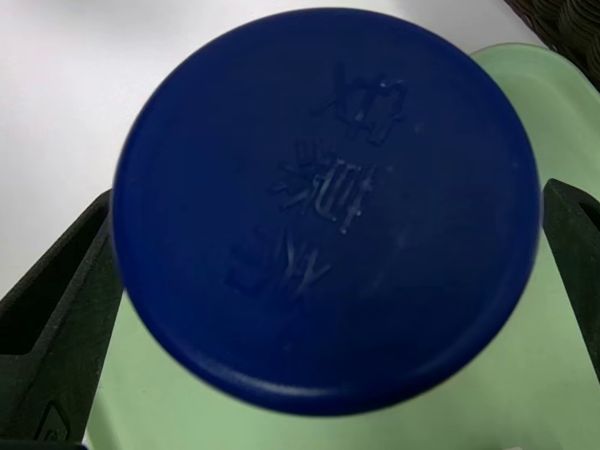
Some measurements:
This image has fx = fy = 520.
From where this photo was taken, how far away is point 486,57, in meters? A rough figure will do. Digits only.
0.25
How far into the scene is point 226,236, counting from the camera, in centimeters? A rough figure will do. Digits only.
6
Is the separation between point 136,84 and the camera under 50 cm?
Yes
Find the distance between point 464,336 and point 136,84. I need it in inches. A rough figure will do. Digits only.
10
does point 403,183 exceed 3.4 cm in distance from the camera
Yes
